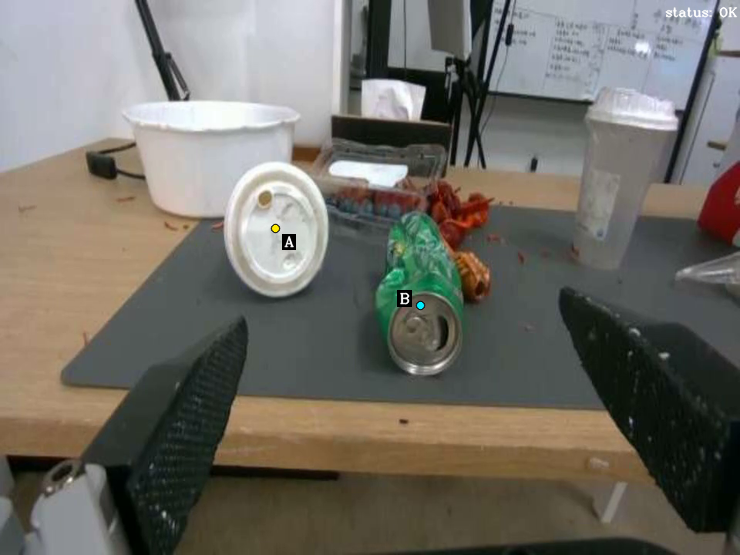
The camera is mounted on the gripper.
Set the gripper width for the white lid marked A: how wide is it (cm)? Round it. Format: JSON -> {"result_cm": 9}
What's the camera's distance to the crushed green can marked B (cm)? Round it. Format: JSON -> {"result_cm": 26}
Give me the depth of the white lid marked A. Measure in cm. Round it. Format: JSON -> {"result_cm": 33}
